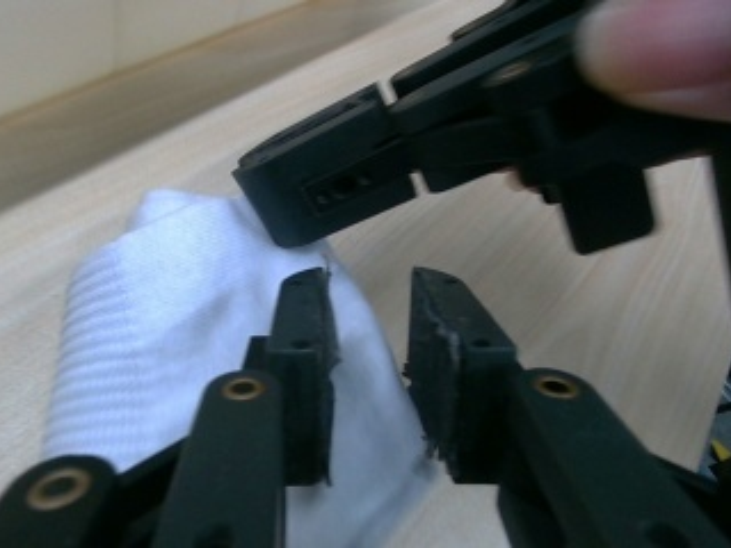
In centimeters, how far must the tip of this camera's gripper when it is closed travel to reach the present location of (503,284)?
10.3

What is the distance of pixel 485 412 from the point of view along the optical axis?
7.5 centimetres

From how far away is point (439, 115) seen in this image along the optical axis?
0.10m

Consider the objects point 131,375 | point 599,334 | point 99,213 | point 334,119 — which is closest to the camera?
point 131,375

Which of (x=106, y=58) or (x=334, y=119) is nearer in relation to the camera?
(x=334, y=119)

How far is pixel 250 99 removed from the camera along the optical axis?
19.6cm

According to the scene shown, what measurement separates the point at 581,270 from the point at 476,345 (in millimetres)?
166

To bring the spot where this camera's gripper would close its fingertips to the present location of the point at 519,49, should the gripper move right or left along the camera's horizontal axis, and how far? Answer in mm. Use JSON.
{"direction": "right", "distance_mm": 28}

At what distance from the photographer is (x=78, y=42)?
145mm

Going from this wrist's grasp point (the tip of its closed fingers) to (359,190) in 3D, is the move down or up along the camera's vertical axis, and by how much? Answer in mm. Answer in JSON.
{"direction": "up", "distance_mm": 26}

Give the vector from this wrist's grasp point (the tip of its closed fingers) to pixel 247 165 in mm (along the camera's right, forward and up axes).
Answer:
(-29, 1, 33)

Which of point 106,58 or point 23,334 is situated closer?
point 23,334

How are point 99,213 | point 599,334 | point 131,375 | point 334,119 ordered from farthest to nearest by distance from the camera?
point 599,334 → point 99,213 → point 334,119 → point 131,375

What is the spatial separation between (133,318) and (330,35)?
19.4cm

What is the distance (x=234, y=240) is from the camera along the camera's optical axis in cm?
10.3

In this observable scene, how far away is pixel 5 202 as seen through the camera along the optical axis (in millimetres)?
139

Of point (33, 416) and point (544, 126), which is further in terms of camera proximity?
point (33, 416)

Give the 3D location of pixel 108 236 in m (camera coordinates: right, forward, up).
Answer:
(-0.079, 0.146, 0.012)

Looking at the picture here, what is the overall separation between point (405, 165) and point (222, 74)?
12.3cm

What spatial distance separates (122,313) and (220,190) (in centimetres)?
9.2

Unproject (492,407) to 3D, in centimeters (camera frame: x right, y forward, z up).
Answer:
(1.9, 7.5, -2.0)

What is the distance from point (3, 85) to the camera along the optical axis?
0.446 feet

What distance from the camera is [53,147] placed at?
15.3cm

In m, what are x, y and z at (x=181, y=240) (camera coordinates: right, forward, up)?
(-0.037, 0.097, 0.007)

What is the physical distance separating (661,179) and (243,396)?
291 millimetres

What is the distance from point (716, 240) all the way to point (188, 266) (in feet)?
0.94

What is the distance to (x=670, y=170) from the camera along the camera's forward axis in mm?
293
